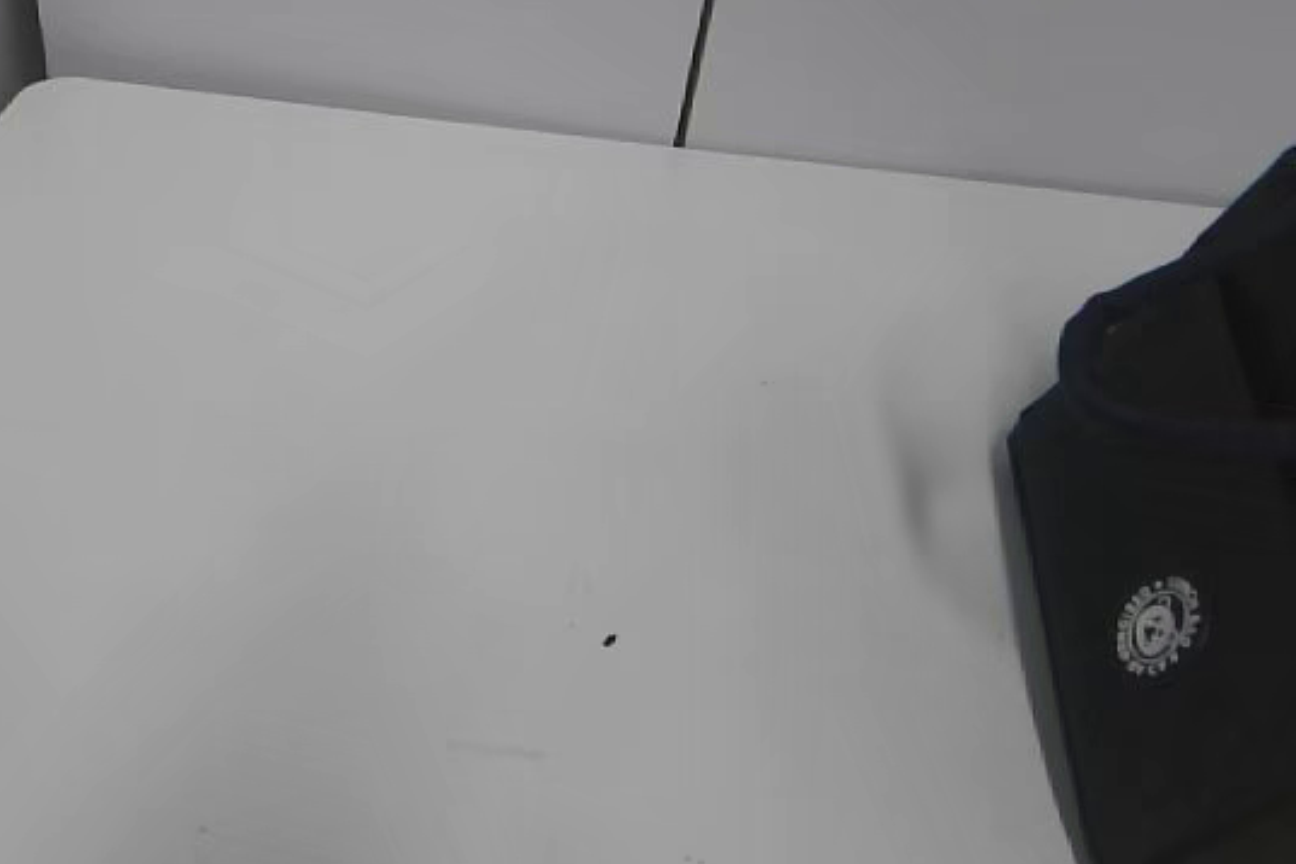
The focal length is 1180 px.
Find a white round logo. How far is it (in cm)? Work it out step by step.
Position in the image: (1152, 623)
Edge pixels: (1130, 597), (1182, 650)
Apparent size = √((1182 − 1130)² + (650 − 597)²) = 74 px
Actual size ≈ 2.2 cm
Distance = focal length × actual size / apparent size = 1180 × 2.2 / 74 = 35.1 cm
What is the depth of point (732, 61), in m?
0.565
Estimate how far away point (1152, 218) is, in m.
0.561
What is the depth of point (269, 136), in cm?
53.9
